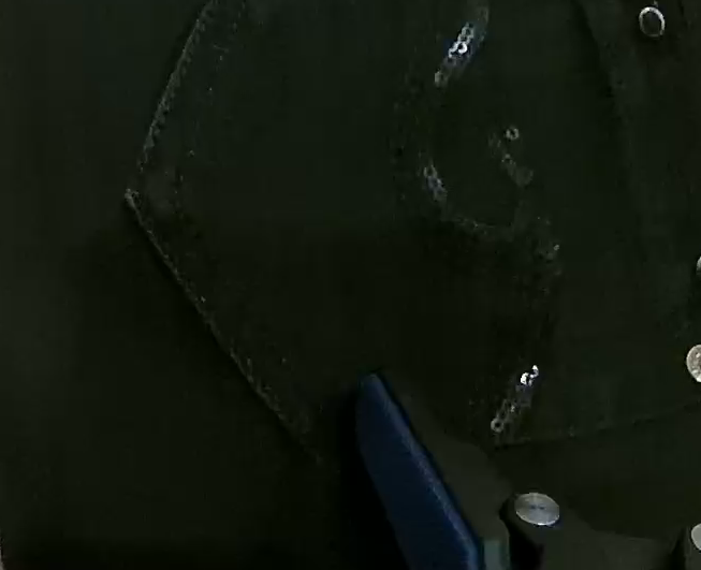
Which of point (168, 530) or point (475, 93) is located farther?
point (475, 93)

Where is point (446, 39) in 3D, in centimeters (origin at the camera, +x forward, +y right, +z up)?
(14.0, 2.3, 5.3)

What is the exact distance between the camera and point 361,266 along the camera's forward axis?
127 mm

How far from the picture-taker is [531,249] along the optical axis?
0.457 ft

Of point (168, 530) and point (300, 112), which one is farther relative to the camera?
point (300, 112)

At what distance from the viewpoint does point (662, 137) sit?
6.06 inches

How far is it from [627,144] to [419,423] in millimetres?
91

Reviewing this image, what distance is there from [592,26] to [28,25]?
0.445 feet

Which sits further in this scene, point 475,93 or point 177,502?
point 475,93

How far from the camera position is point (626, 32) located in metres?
0.15

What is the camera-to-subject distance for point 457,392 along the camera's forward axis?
0.425ft

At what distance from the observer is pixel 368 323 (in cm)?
12.6

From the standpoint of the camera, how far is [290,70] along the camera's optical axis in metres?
0.13

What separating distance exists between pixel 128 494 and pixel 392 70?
0.324 feet

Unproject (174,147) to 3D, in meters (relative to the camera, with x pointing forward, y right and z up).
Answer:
(0.121, -0.033, 0.026)

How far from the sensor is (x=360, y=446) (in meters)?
0.12

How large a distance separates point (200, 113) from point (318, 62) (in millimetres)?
27

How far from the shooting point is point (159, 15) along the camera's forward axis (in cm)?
12.4

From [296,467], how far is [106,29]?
0.308 feet

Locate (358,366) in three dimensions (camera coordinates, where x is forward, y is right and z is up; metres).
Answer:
(0.123, 0.002, -0.015)

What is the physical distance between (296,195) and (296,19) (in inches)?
1.53
